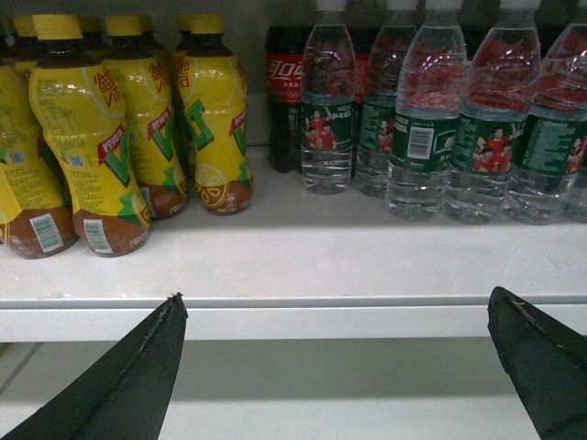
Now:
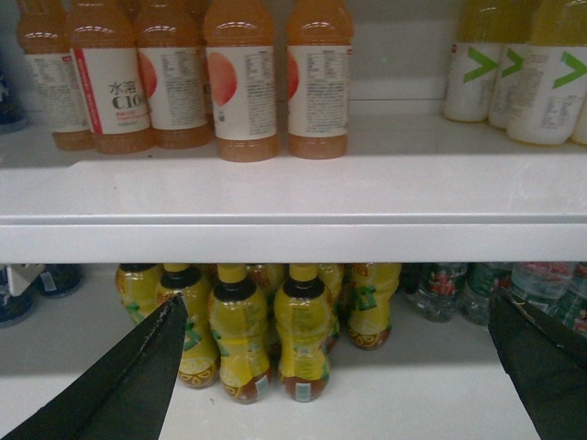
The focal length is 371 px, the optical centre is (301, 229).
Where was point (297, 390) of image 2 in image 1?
[87, 232]
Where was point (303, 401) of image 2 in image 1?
[105, 254]
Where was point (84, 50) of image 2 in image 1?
out of view
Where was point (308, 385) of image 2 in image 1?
[99, 222]
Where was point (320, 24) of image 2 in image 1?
out of view
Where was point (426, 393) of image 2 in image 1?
[276, 251]
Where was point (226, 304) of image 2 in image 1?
out of view
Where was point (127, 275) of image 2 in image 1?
out of view
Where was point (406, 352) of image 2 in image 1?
[271, 217]
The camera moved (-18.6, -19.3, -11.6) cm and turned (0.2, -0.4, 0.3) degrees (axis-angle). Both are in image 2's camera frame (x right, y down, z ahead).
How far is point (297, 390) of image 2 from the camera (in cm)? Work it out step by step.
In image 1: (87, 232)
Lens distortion: small
With the camera's turn undone = (87, 232) rotated by (-0.2, 0.4, -0.3) degrees = (90, 234)
Parallax in x = 90 - 297 = -207 px
Pixels from centre = 90 - 301 = -211 px
Depth = (focal length · move right - pixels from centre · move ahead) / parallax = (371 · (-18.6) - (-211) · (-11.6)) / (-207) = (-6900.6 - 2447.6) / (-207) = -9348.2 / (-207) = 45.2 cm
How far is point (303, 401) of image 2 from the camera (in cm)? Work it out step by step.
In image 1: (105, 254)
Lens distortion: small
With the camera's turn undone = (105, 254) rotated by (-0.2, 0.4, -0.3) degrees = (108, 256)
Parallax in x = 108 - 303 = -195 px
Pixels from centre = 108 - 301 = -193 px
Depth = (focal length · move right - pixels from centre · move ahead) / parallax = (371 · (-18.6) - (-193) · (-11.6)) / (-195) = (-6900.6 - 2238.8) / (-195) = -9139.4 / (-195) = 46.9 cm
